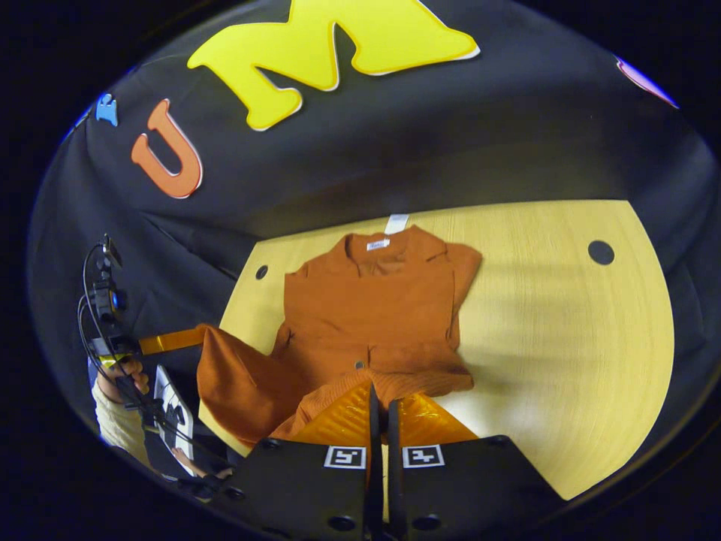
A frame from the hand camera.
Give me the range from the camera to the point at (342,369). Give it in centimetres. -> roughly 39.6 centimetres
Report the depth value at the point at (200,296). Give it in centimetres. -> roughly 88.7 centimetres
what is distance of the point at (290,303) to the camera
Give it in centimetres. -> roughly 51.7 centimetres
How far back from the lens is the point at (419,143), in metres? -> roughly 0.306 metres
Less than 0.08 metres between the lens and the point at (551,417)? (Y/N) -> N
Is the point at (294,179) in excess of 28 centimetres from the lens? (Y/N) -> Y
